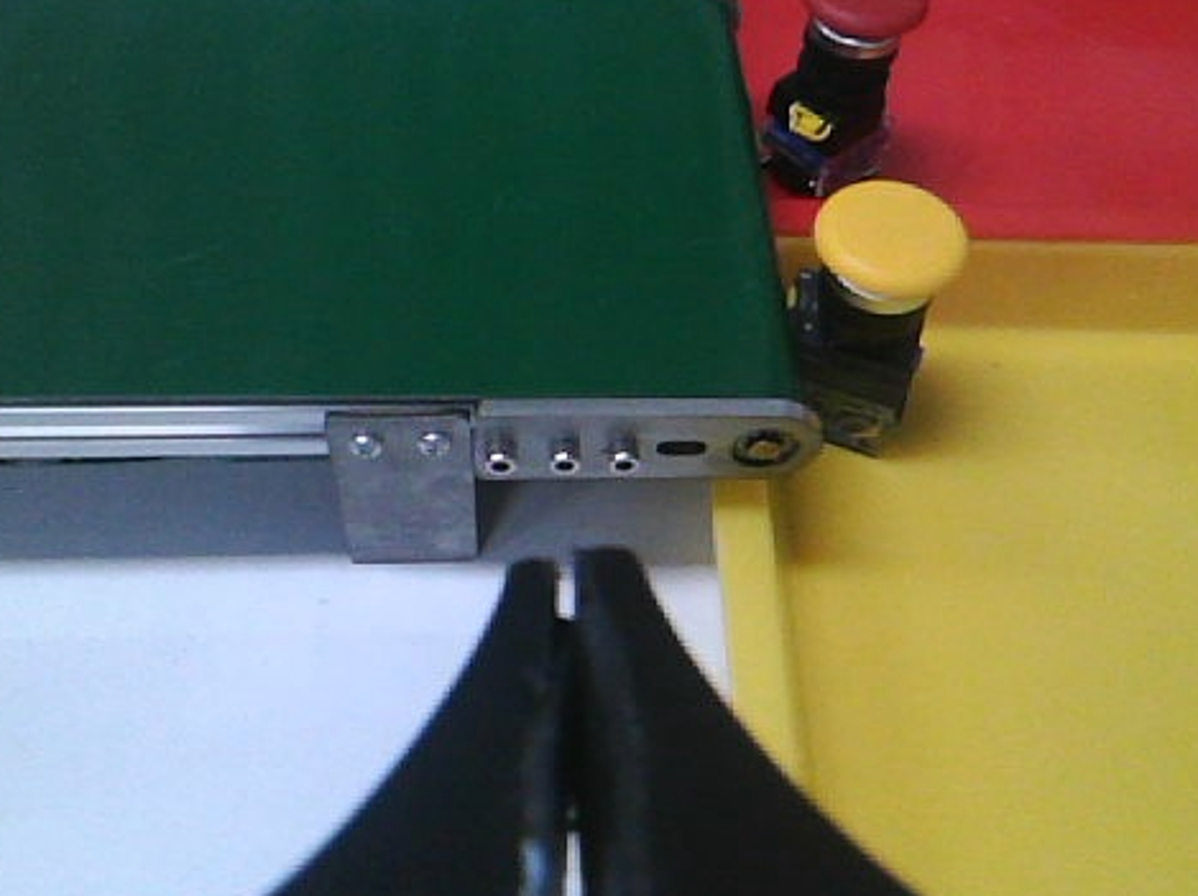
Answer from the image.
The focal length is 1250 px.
- the yellow cap @ column 890, row 238, width
A: 6.2 cm
B: 2.0 cm
C: 3.5 cm
D: 10.7 cm
- C: 3.5 cm
- For the yellow cap @ column 890, row 238 and the red tray @ column 1150, row 57, whose distance to the camera is larger?
A: the red tray
B: the yellow cap
- A: the red tray
- Distance between the red tray @ column 1150, row 57 and the yellow tray @ column 1066, row 647 please
A: 25.8 cm
B: 56.1 cm
C: 5.4 cm
D: 11.8 cm
- A: 25.8 cm
- depth from camera for the yellow tray @ column 1066, row 647
A: 32.8 cm
B: 53.0 cm
- A: 32.8 cm
